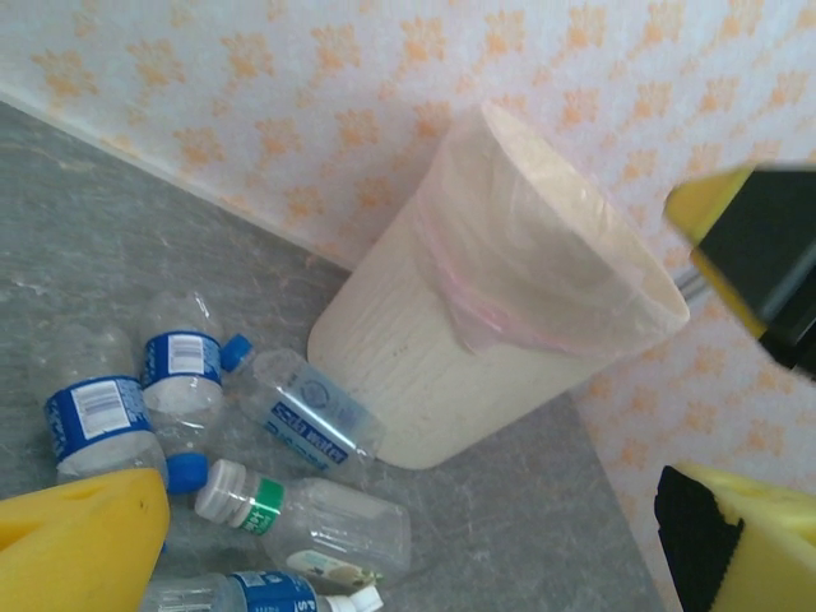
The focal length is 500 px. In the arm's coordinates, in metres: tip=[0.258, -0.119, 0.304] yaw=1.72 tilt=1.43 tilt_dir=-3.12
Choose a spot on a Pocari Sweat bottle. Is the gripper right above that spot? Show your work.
Pocari Sweat bottle: at (86, 388)
Where the gripper would land: below the picture
Offset right in the picture ≈ -0.065 m
Offset up in the picture ≈ 0.160 m
Picture right, in the arm's axes = (cos(yaw), sin(yaw)) = (cos(1.72), sin(1.72)) = (-0.149, 0.989)
Picture up, in the arm's axes = (-sin(yaw), cos(yaw)) = (-0.989, -0.149)
Move = offset right * picture right + offset up * picture up = -0.065 * (-0.149, 0.989) + 0.160 * (-0.989, -0.149) = (-0.149, -0.088) m
New position = tip + move = (0.258, -0.119) + (-0.149, -0.088) = (0.109, -0.207) m
Length of the move = sqrt((-0.149)^2 + (-0.088)^2) = 0.173 m
Lined up (within 0.02 m)? 0.173 >= 0.02, so no
